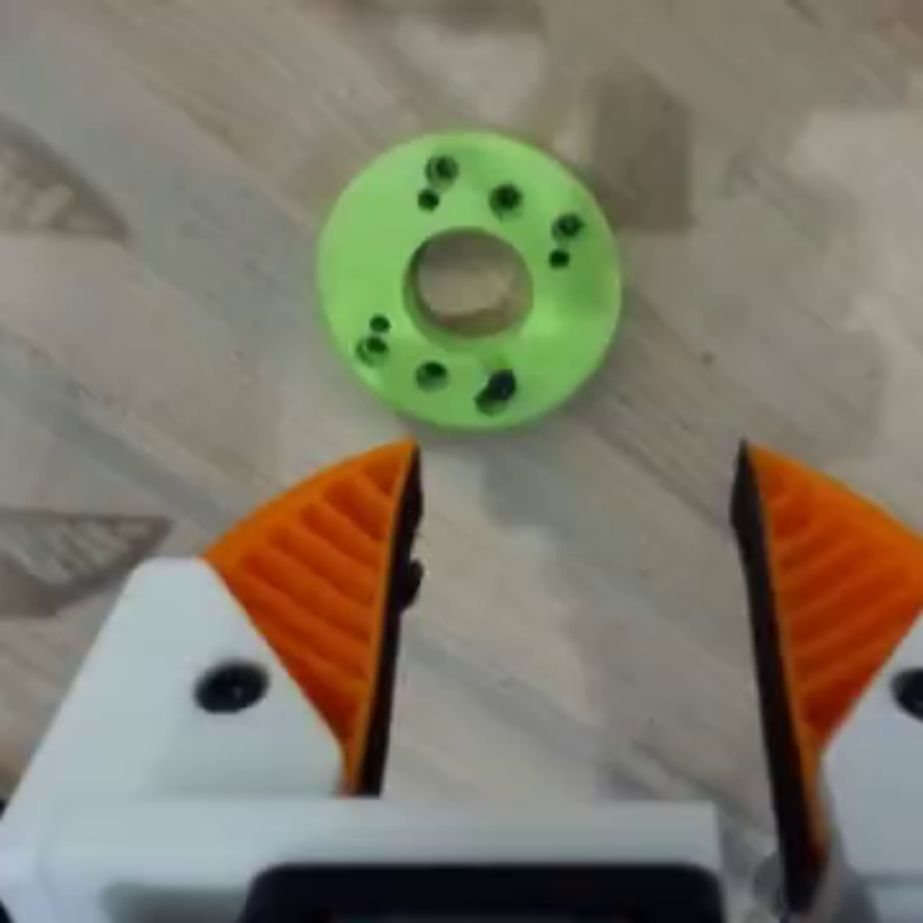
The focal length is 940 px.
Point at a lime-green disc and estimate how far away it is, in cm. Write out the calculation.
Pixel: (470, 180)
Endpoints: (319, 282), (621, 282)
Apparent size = 621 - 319 = 302 px
Physical size ≈ 8.8 cm
Depth = focal length · physical size / apparent size = 940 · 8.8 / 302 = 27.4 cm
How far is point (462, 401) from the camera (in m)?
0.286
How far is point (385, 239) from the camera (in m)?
0.268
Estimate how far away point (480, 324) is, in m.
0.295
